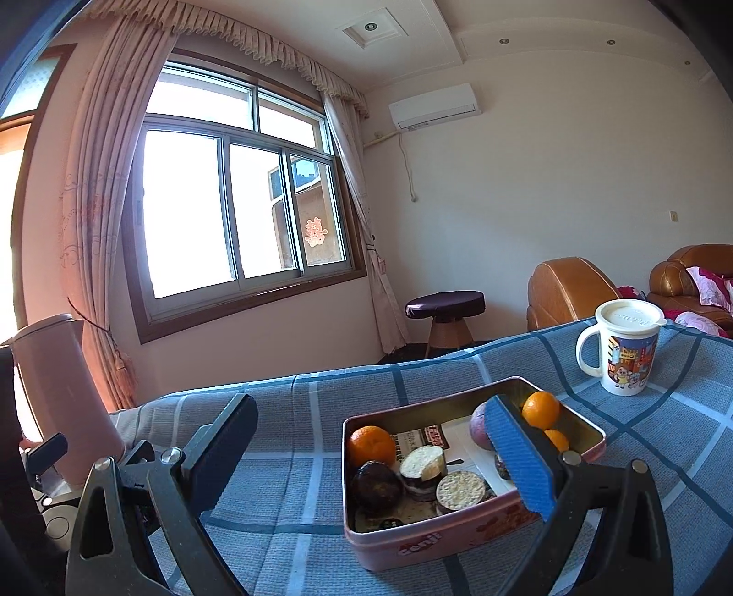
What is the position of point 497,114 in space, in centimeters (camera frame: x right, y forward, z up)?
(111.5, 179.3, 175.0)

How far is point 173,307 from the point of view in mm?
1020

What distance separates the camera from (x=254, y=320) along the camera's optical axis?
1370 mm

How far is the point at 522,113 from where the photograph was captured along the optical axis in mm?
1690

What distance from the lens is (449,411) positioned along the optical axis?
0.28 metres

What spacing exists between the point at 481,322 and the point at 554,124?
1.95m

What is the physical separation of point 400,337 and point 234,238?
1.66 m

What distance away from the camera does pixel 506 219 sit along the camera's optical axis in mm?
2050

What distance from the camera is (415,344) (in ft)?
8.50

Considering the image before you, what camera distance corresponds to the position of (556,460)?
6.2 centimetres

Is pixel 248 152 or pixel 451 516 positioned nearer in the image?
pixel 451 516

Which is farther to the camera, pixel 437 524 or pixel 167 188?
pixel 167 188

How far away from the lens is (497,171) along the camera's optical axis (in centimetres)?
196.8

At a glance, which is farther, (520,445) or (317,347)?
(317,347)

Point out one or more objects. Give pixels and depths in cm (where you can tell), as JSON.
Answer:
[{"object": "stool", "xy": [445, 311], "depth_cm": 189.2}, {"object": "lidded cartoon mug", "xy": [626, 351]}, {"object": "purple fruit", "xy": [478, 429]}]

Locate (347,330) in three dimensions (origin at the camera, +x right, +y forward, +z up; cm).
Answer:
(-16.6, 209.4, -10.8)

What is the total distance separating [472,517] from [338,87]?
2.76 meters

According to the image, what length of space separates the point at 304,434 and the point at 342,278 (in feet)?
6.05
